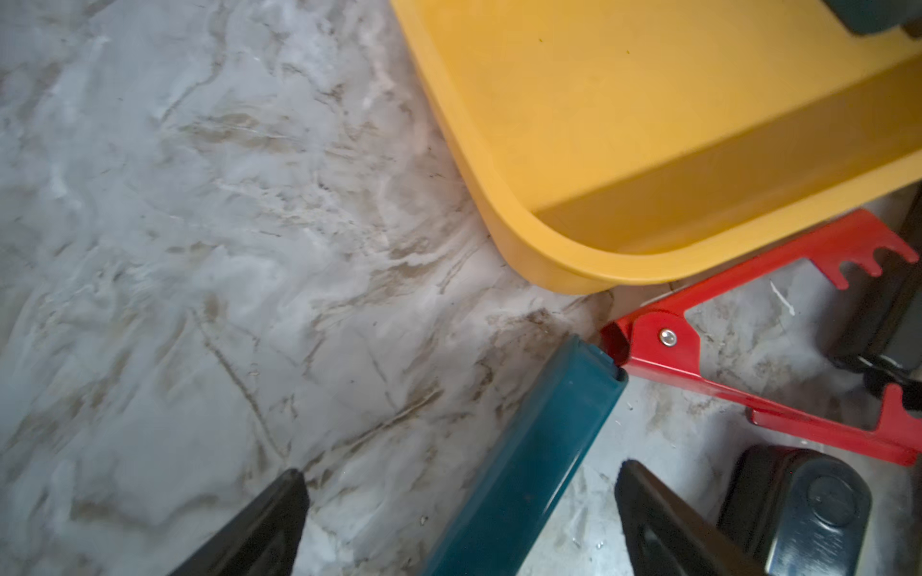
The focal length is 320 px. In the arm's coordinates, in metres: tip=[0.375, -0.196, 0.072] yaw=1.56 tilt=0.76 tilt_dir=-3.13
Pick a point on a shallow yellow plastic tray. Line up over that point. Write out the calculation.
Shallow yellow plastic tray: pixel (658, 133)
Going straight down, the gripper lands at: (458, 452)
Error right in the picture: about 0.113 m
Error up in the picture: about 0.155 m
Picture right, in the arm's axes = (cos(yaw), sin(yaw)) = (cos(1.56), sin(1.56)) = (0.011, 1.000)
Picture up, in the arm's axes = (-sin(yaw), cos(yaw)) = (-1.000, 0.011)
Move = error right * picture right + error up * picture up = 0.113 * (0.011, 1.000) + 0.155 * (-1.000, 0.011) = (-0.154, 0.115) m
Goal = tip + move = (0.375, -0.196) + (-0.154, 0.115) = (0.221, -0.081) m
Length of the move = sqrt((-0.154)^2 + 0.115^2) = 0.192 m
Already lined up (within 0.02 m)? 0.192 >= 0.02, so no
